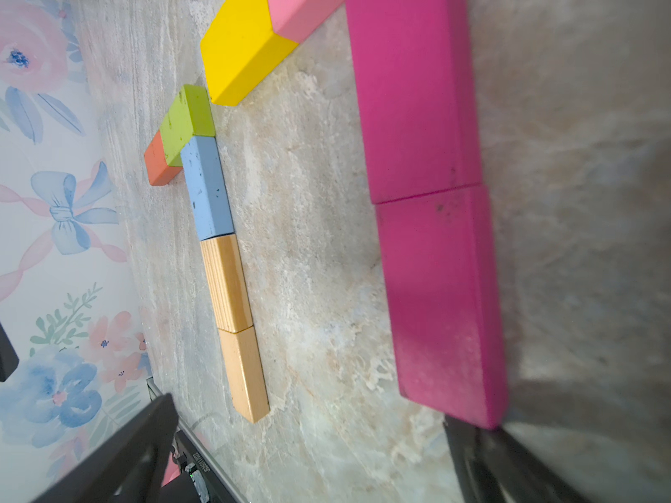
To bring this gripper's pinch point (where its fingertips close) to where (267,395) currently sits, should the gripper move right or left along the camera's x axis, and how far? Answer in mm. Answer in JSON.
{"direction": "left", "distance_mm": 42}

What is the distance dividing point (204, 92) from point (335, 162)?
0.410 ft

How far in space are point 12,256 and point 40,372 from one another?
19.0cm

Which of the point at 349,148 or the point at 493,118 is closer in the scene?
the point at 493,118

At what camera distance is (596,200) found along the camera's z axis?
69 mm

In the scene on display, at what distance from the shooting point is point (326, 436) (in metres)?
0.155

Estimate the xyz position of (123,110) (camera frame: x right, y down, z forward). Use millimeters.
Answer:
(-264, -164, 332)

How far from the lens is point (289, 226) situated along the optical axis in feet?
0.482

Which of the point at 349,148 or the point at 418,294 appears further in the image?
the point at 349,148

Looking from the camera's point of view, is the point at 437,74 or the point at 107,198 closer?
the point at 437,74

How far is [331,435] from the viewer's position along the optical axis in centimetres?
15.2

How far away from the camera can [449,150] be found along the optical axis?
7.2 centimetres

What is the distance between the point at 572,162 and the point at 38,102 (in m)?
0.738

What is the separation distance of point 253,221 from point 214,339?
13.2cm

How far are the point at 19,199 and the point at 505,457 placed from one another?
696 mm

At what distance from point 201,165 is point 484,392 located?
18.1 centimetres

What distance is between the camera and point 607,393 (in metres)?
0.074

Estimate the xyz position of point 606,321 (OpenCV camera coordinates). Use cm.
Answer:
(6.4, 1.6, 7.2)

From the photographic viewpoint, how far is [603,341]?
0.238ft

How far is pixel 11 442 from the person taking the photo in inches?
16.54

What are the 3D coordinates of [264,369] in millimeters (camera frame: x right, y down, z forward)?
(-50, 76, 192)

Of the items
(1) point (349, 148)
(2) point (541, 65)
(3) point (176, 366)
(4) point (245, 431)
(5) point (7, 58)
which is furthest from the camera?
(5) point (7, 58)

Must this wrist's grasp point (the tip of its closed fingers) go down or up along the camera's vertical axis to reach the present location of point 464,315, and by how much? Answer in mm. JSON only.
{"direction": "up", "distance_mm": 35}

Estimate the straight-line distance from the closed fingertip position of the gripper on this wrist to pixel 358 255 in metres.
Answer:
0.056

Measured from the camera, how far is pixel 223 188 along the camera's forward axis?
0.185m

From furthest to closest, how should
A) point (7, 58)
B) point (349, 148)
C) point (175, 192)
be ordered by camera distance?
point (7, 58), point (175, 192), point (349, 148)

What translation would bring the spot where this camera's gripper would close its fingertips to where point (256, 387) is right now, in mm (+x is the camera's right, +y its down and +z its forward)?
(-48, 35, 93)
